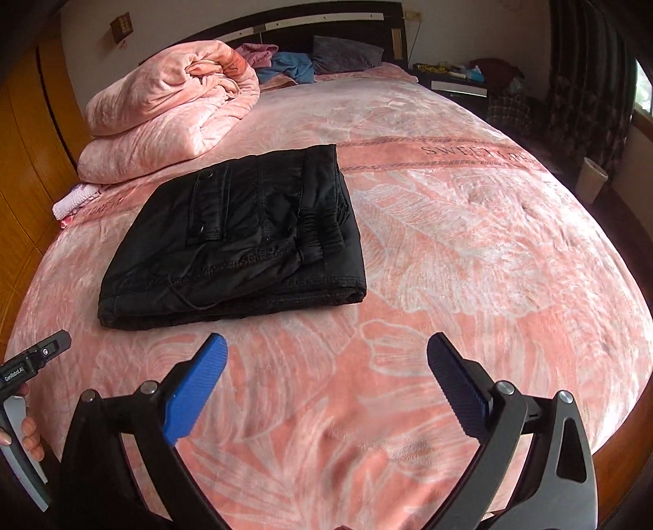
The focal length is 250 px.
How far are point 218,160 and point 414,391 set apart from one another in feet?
1.984

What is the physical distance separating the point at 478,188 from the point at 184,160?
70.5cm

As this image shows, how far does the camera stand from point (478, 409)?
61 mm

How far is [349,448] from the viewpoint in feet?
0.528

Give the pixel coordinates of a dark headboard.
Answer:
(326,20)

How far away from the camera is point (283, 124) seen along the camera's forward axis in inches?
24.35

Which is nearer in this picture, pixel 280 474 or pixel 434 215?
pixel 280 474

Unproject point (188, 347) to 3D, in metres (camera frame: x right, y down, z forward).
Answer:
(-0.153, 0.088, 0.234)

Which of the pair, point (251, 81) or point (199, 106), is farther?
point (251, 81)

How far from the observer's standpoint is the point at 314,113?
651mm

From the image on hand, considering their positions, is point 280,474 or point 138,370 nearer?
point 280,474

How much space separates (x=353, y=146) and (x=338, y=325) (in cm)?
38.0

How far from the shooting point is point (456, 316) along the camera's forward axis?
220 mm

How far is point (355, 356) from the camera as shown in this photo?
0.214 metres

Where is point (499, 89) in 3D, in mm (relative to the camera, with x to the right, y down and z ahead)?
(1225, -1276, 1124)

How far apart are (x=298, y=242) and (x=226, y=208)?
0.100 metres

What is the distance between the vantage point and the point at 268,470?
0.152 m

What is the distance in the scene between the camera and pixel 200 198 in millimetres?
262

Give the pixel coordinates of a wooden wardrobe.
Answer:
(24,162)
